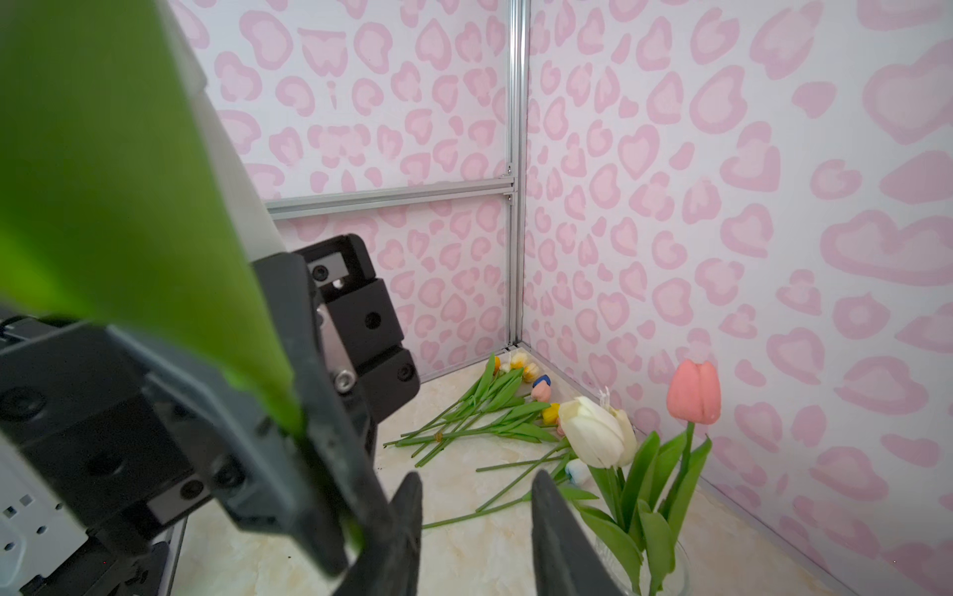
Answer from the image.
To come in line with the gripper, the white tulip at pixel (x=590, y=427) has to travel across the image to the left.
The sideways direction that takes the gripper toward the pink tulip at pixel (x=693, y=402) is right.
